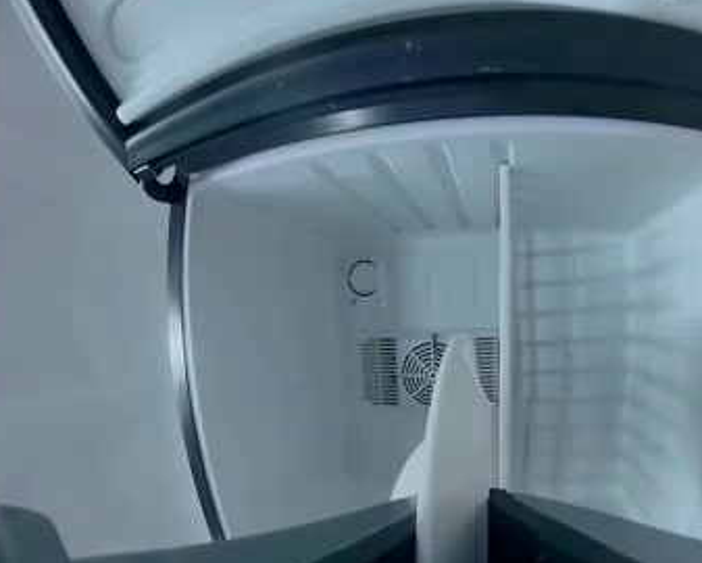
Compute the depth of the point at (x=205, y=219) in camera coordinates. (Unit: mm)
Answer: 270
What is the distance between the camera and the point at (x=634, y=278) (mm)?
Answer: 260
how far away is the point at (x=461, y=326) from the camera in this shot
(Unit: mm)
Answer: 354
